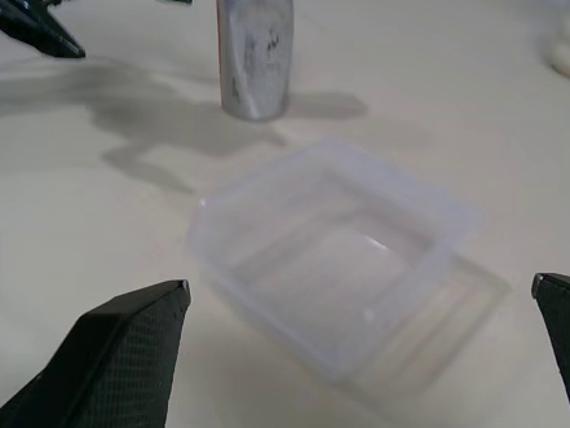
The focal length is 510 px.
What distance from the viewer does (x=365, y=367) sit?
0.236 meters

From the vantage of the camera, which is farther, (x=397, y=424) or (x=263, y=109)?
(x=263, y=109)

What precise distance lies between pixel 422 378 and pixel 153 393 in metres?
0.179

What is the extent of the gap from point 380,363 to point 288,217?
4.63 inches

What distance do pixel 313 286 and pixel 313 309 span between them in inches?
0.67

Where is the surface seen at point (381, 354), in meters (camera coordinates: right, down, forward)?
(0.047, 0.069, 0.243)

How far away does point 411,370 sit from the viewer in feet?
0.775

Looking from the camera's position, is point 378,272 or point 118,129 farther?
point 118,129

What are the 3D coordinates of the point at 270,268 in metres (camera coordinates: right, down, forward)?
(-0.008, 0.030, 0.286)

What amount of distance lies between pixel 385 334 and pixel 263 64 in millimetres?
230

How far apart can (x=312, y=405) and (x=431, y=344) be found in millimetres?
72

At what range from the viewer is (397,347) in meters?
0.247

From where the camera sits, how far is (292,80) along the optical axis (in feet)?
1.611

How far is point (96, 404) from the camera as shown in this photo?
0.207ft

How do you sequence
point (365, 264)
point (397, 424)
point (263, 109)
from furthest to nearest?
1. point (263, 109)
2. point (365, 264)
3. point (397, 424)

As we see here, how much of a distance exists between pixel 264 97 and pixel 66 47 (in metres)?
0.148

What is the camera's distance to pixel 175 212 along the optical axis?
321 mm

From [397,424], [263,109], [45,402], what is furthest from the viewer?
[263,109]

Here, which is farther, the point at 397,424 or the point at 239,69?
the point at 239,69

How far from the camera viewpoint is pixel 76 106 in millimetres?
421

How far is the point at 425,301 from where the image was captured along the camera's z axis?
0.894 feet

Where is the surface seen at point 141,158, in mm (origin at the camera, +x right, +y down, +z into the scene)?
(-100, -39, 368)

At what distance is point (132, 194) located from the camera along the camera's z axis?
0.333 metres
